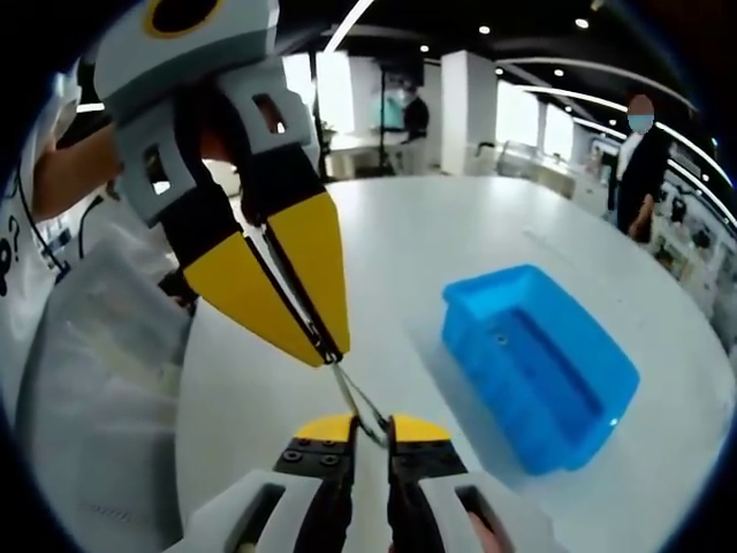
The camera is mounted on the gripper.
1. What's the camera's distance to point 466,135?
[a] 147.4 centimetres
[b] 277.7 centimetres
[b] 277.7 centimetres
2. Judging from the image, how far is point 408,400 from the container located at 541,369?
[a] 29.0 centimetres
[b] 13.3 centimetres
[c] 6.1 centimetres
[b] 13.3 centimetres
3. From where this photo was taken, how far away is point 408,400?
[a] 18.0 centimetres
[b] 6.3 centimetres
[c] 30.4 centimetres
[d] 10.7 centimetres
[a] 18.0 centimetres
